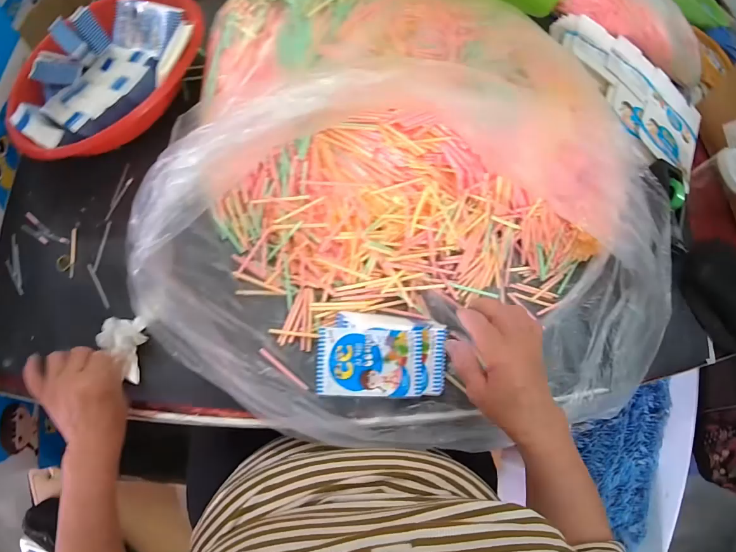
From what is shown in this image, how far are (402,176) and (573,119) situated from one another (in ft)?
0.729

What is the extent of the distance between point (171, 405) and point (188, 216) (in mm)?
207

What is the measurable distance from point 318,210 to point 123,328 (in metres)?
0.243

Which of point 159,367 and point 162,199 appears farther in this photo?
point 159,367

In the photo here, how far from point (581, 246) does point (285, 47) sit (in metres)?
0.429

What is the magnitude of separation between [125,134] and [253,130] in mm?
195

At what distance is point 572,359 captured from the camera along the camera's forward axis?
42.7cm

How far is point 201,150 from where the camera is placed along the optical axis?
285mm

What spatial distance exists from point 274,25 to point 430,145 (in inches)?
8.81

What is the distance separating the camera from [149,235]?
0.287 meters

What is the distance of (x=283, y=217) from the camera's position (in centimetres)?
39.6

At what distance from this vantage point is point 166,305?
330mm

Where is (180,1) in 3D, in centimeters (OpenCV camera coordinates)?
(-23.9, -35.9, 37.7)

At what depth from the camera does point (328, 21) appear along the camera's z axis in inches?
14.55

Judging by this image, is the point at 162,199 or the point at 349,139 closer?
the point at 162,199

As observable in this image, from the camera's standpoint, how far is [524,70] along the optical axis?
41.5 cm

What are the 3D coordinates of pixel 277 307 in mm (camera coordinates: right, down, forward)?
(-96, 34, 411)

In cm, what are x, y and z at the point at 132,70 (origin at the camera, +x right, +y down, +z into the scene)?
(-28.9, -25.4, 37.4)

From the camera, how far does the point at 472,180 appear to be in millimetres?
437

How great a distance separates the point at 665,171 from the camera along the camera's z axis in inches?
17.73
